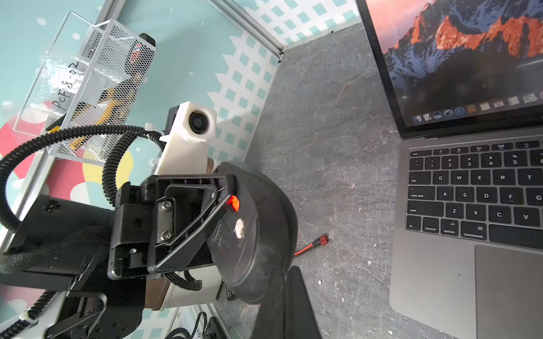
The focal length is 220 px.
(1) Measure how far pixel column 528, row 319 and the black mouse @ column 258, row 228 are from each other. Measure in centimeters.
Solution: around 27.5 cm
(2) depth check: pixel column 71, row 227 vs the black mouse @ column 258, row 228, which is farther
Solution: pixel column 71, row 227
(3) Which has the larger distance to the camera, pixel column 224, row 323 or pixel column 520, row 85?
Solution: pixel column 224, row 323
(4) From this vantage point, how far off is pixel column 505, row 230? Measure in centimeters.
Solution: around 21.8 cm
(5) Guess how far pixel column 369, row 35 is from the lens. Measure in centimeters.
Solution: around 26.9 cm
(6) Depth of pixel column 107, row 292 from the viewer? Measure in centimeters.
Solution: around 23.4 cm
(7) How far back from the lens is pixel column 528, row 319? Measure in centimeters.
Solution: around 19.5 cm
